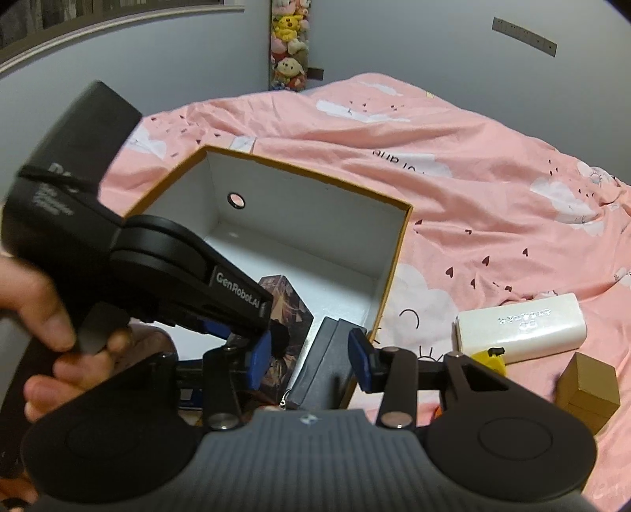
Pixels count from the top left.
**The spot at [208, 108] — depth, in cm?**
about 52.4 cm

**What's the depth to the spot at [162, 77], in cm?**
about 112.0 cm

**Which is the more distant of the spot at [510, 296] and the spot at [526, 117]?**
the spot at [526, 117]

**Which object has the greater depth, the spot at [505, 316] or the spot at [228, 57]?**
the spot at [228, 57]

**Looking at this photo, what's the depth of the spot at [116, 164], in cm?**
about 31.2 cm

